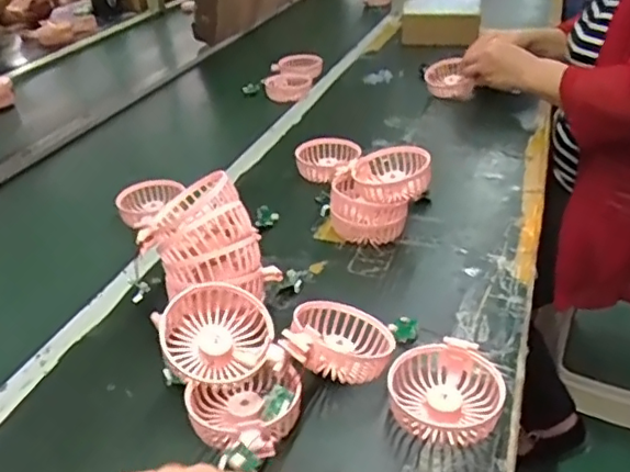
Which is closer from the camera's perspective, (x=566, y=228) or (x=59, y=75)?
(x=566, y=228)

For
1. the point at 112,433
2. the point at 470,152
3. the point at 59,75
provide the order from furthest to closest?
the point at 59,75 → the point at 470,152 → the point at 112,433

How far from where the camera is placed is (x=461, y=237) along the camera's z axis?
73.1 cm

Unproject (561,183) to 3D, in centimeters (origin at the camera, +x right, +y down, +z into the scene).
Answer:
(42.7, -9.0, 108.7)

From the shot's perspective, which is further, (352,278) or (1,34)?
(1,34)

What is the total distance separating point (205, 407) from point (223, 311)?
0.092m

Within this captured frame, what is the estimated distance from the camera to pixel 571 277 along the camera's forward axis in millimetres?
1081

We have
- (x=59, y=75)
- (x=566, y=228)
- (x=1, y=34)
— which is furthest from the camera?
(x=1, y=34)

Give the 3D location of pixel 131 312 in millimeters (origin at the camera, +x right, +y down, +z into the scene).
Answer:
(-176, 73, 601)

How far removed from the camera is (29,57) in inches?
70.74

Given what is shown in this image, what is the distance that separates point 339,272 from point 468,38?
3.083 feet

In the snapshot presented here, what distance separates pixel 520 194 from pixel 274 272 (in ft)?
1.297

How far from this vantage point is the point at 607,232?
3.336 ft

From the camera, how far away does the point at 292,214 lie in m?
0.798

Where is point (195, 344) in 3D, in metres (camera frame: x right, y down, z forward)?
(-0.098, 0.089, 0.518)

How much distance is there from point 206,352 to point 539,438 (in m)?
0.936

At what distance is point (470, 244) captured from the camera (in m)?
0.723

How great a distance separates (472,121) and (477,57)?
0.122 m

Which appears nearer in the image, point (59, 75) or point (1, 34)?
point (59, 75)

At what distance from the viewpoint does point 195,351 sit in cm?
51.6

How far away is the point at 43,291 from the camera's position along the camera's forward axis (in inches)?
56.35

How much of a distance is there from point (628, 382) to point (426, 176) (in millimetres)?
1170

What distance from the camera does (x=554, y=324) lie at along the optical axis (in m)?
1.228
